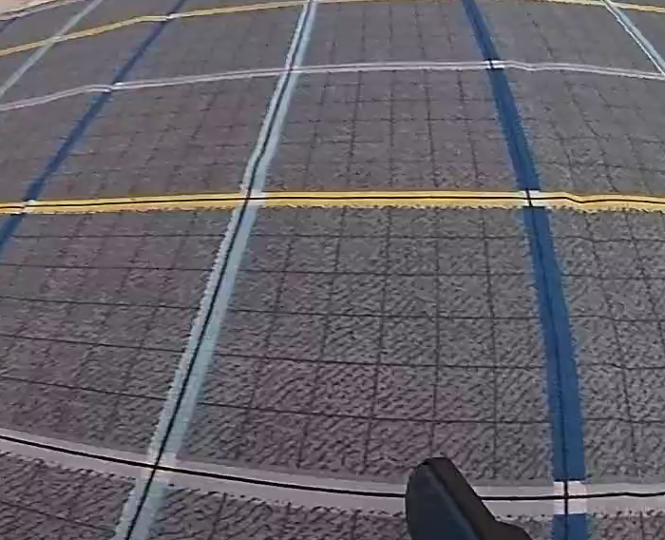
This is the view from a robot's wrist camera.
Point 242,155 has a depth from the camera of 24.0 centimeters.
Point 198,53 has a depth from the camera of 32.5 centimeters.
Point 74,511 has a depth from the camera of 13.1 centimeters.
